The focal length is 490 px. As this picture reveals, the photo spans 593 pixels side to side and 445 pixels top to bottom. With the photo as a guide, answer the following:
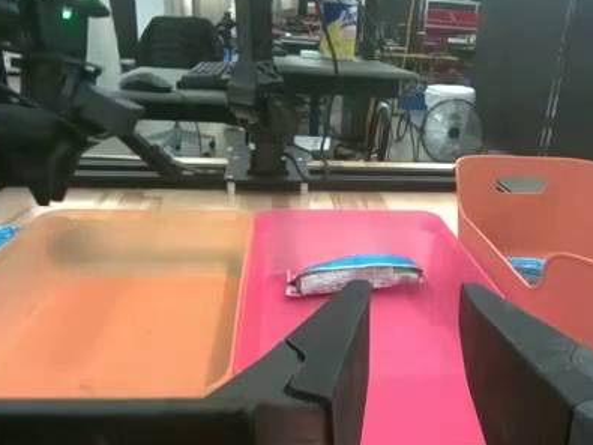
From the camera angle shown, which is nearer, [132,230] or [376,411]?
[376,411]

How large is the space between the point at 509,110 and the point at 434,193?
2592 mm

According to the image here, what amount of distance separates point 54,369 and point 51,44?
300 millimetres

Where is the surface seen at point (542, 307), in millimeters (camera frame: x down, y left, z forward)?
(58, -168, 313)

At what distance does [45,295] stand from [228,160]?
1.227ft

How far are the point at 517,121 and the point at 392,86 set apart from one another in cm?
213.3

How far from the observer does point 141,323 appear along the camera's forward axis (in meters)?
0.420

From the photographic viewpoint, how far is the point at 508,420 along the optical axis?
0.074m

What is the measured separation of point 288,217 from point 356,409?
0.398 m

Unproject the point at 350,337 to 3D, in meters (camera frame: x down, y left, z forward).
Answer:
(0.018, -0.009, 0.076)

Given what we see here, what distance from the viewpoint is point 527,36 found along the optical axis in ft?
9.074

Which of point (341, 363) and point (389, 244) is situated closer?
point (341, 363)

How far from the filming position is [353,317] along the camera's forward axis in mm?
84

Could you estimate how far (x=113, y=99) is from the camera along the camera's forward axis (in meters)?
0.510

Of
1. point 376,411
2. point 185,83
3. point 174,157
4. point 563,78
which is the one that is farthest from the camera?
point 563,78

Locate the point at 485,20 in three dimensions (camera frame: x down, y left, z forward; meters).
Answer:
(-1.378, -1.286, 3.141)

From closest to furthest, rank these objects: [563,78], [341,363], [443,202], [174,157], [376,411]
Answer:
[341,363] < [376,411] < [443,202] < [174,157] < [563,78]

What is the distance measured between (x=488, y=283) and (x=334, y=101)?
36.82 inches

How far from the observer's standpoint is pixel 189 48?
113.86 inches

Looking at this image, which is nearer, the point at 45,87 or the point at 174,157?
the point at 45,87

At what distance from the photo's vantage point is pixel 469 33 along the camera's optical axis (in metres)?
3.170

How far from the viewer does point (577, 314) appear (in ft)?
0.965

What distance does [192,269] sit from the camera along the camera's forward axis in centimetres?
50.3
